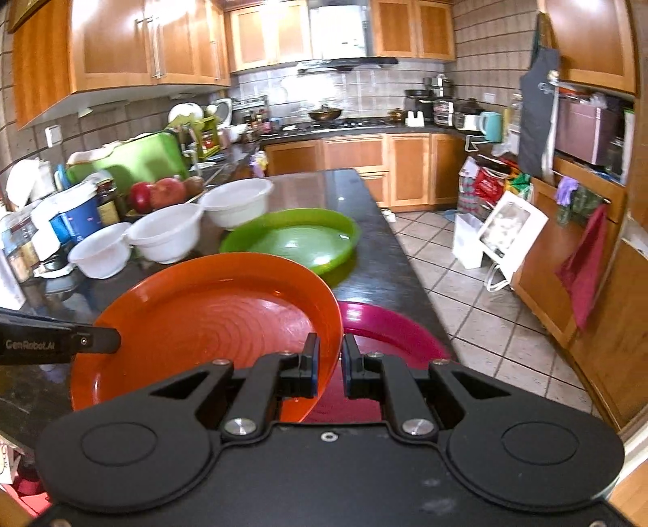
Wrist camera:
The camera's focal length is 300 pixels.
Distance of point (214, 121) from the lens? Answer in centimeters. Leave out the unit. 203.2
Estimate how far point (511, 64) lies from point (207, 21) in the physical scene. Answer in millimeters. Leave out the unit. 2266
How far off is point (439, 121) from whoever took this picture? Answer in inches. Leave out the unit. 95.5
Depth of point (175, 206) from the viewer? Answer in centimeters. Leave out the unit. 45.9
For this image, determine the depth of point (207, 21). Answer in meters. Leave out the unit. 1.548
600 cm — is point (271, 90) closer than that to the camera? Yes
